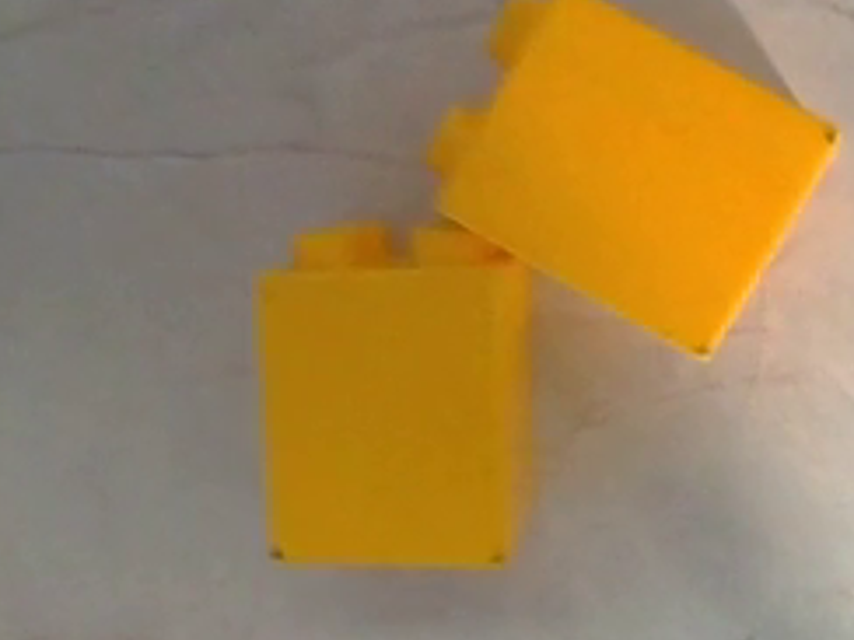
With y measured downward from the top of the image, whose center has the higher y number, the yellow brick at (393, 361) or the yellow lego at (624, 166)? Answer: the yellow brick
Dragging a cursor across the photo from the right edge to the left edge, which would it pass first, the yellow brick at (393, 361) or the yellow lego at (624, 166)? Answer: the yellow lego
Someone directly in front of the camera, looking back at it, wants to face the yellow lego at (624, 166). Should they turn right or left? Answer: left
